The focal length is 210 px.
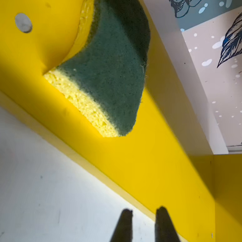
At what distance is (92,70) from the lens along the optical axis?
12.3 cm

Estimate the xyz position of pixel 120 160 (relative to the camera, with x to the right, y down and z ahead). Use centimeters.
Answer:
(0.1, 2.9, 17.8)

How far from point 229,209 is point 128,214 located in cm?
41.1

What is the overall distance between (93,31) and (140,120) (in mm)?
101

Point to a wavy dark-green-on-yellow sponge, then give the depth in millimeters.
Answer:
(114, 59), 141 millimeters

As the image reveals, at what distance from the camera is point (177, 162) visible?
0.936 ft

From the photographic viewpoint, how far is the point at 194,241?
1.010 ft

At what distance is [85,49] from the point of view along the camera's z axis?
12.2cm

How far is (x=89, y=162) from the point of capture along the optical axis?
0.493ft

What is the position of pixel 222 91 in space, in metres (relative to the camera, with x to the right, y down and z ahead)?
(0.307, -0.083, 0.603)

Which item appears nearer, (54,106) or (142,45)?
(54,106)

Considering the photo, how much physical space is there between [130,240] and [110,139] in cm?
9.4

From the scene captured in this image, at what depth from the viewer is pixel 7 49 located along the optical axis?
0.355 feet

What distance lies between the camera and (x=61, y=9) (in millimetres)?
138

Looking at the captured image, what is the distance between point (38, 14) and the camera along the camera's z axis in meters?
0.124

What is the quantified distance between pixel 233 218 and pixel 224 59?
1.129 feet

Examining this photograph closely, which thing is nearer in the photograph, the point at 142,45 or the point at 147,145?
the point at 142,45

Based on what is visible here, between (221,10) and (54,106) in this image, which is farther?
(221,10)
